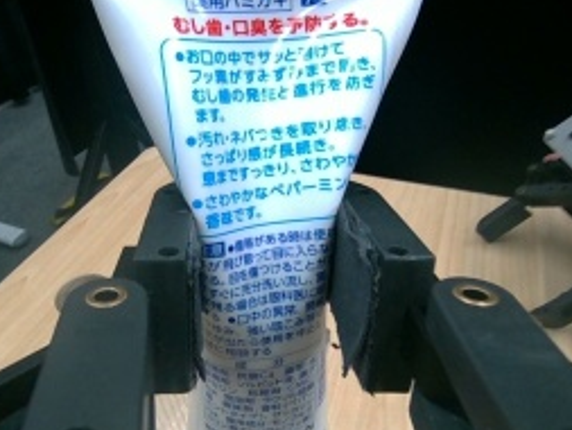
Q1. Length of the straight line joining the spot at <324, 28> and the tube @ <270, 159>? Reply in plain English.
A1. The real-world distance between the spot at <324, 28> and the tube @ <270, 159> is approximately 0.9 inches.

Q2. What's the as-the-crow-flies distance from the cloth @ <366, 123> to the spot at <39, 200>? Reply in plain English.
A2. I don't see the cloth anywhere in the frame.

